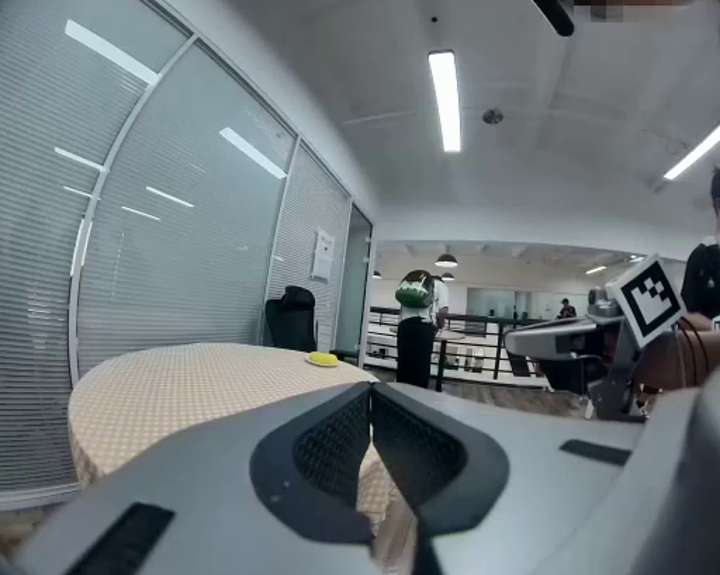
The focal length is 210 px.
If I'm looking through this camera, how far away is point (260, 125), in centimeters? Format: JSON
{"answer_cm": 119.3}
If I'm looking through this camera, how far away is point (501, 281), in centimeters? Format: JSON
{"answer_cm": 428.2}
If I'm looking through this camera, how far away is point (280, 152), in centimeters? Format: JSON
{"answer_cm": 141.3}
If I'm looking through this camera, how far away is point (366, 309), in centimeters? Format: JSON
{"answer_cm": 331.7}
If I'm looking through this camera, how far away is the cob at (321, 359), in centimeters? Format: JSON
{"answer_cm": 95.4}
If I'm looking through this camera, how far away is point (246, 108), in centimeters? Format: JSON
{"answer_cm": 105.3}
